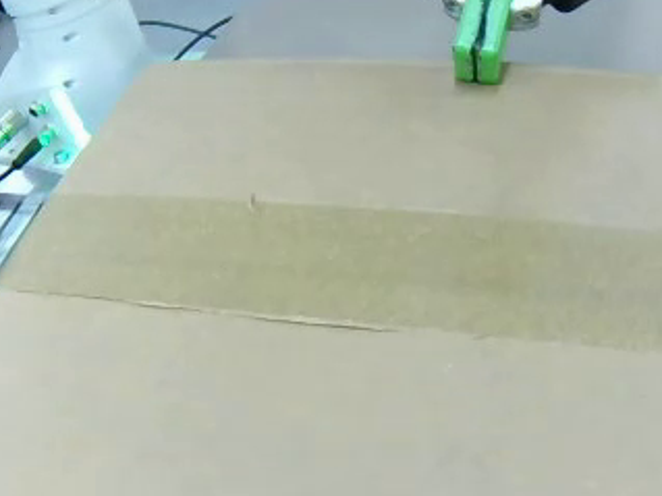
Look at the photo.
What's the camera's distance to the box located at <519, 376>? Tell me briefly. Roughly 18.5 centimetres.
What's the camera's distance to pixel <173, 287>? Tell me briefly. Roughly 23.0 centimetres.
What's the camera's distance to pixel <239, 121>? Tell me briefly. Roughly 28.9 centimetres.
